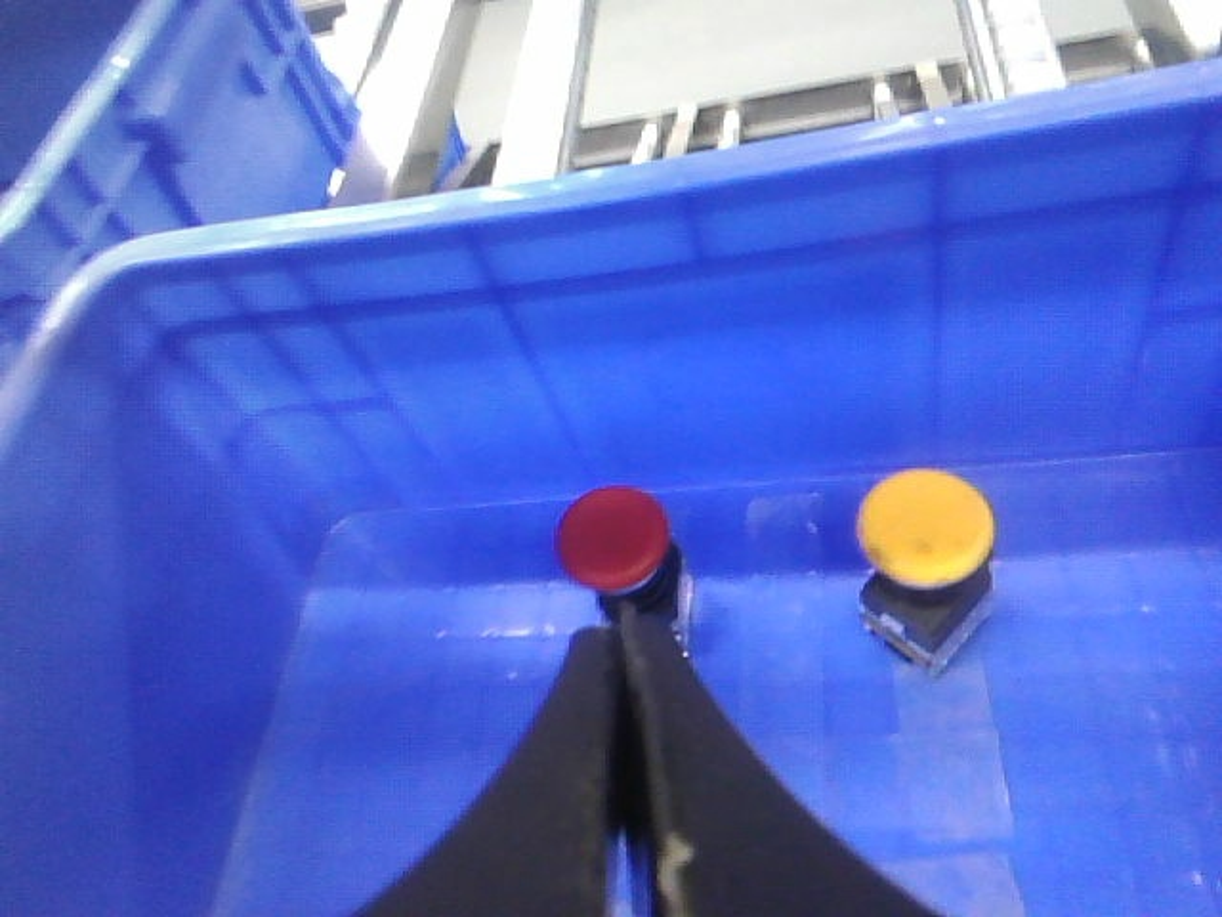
Would a leftward swipe starting at the yellow button near (x=927, y=530), as seen by the camera, head toward the red button near (x=613, y=535)?
(a) no
(b) yes
b
An arm moving in from the image's left side grabs the first object it reaches horizontally. Which is it, the red button near (x=613, y=535) or the yellow button near (x=927, y=530)?
(a) the red button
(b) the yellow button
a
